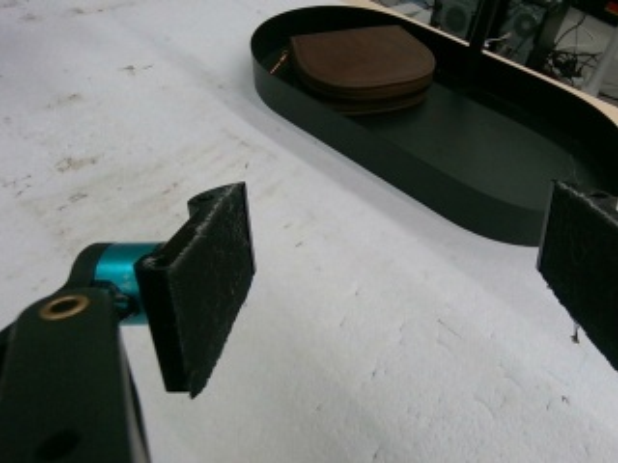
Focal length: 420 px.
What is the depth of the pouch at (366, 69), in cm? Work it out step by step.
Actual size: about 10.6 cm
Opposite edges: (297, 76), (436, 64)
Apparent size = sqrt((436 - 297)^2 + (76 - 64)^2) = 140 px
Depth = focal length * actual size / apparent size = 420 * 10.6 / 140 = 31.8 cm
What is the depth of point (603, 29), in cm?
207.0
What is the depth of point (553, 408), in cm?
18.1
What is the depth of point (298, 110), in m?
0.285
